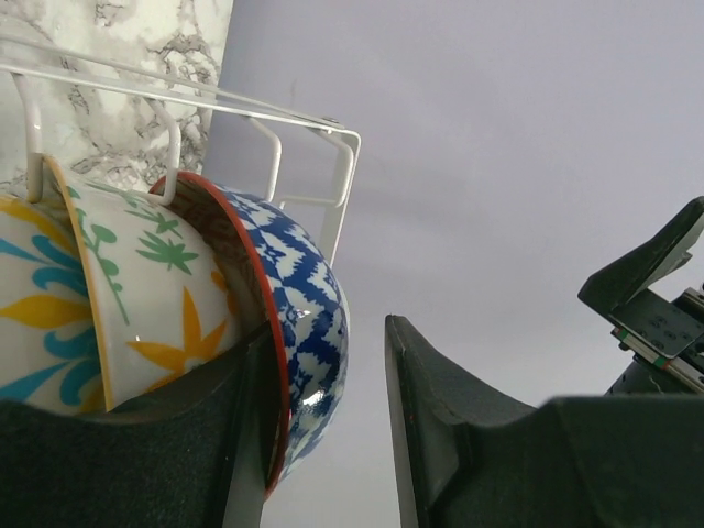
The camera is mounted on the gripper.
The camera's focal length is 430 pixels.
(1) Please report the distance between the lens and pixel [36, 486].
Solution: The distance between the lens and pixel [36, 486] is 37 mm.
(2) depth of pixel [545, 153]
Solution: In camera coordinates, pixel [545, 153] has a depth of 500 mm.
(3) What's the distance to pixel [563, 173] from the camera position?
Solution: Pixel [563, 173] lies at roughly 502 mm from the camera.
(4) Is it more than 800 mm from the camera to pixel [116, 171]? Write 1 for yes and 0 for no.
Solution: 0
(5) Pixel [475, 332] and pixel [563, 173]: distance?
Solution: Pixel [475, 332] and pixel [563, 173] sit about 221 mm from each other.
(6) Give me the depth of pixel [475, 332].
Solution: The distance from the camera to pixel [475, 332] comes out to 559 mm.
(7) In this picture, how far from the camera is pixel [650, 504]?
Solution: The distance from the camera to pixel [650, 504] is 30 mm.
(8) Report the depth value at pixel [111, 210].
Solution: Pixel [111, 210] is at a depth of 105 mm.
